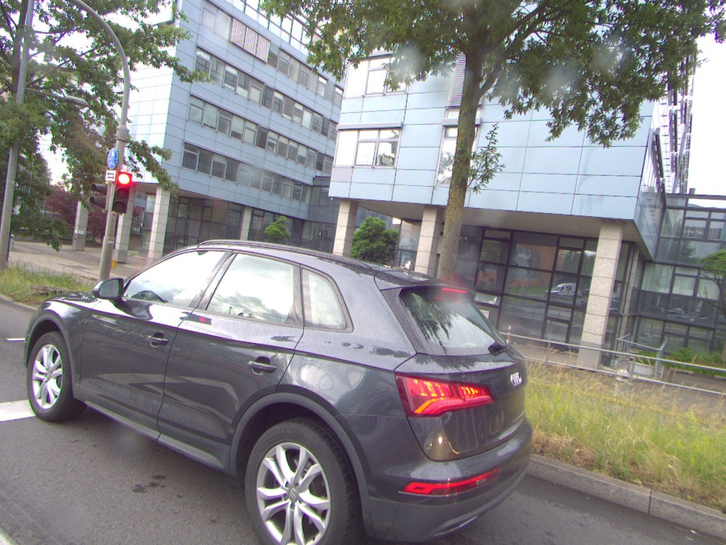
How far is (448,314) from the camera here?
330 cm

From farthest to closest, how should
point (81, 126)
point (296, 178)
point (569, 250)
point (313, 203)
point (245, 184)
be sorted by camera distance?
point (313, 203), point (296, 178), point (245, 184), point (569, 250), point (81, 126)

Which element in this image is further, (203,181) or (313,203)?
(313,203)

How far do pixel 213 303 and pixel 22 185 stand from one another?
52.6 feet

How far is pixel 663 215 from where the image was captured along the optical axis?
89.1 ft

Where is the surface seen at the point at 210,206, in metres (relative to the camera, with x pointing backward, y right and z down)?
(-39.41, -13.06, -5.42)

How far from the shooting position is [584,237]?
846 inches

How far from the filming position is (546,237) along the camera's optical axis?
74.5 feet

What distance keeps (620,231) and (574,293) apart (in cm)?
668

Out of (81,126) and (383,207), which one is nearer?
(81,126)

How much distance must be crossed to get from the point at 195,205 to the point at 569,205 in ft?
110

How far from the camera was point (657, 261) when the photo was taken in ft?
88.8

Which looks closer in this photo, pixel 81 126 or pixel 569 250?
pixel 81 126

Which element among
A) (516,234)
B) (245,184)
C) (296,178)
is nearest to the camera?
(516,234)

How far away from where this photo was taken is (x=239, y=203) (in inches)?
1508

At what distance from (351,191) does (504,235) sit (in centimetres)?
936

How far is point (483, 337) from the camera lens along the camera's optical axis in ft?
9.22

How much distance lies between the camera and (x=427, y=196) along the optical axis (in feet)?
64.8

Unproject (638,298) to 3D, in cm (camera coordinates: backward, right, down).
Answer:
(-2751, 1742, 155)

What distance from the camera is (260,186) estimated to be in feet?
130

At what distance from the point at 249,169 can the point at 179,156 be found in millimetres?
6355

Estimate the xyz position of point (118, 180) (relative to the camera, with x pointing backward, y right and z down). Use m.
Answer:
(-9.37, -4.94, -1.78)

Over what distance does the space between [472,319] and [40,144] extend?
57.6ft
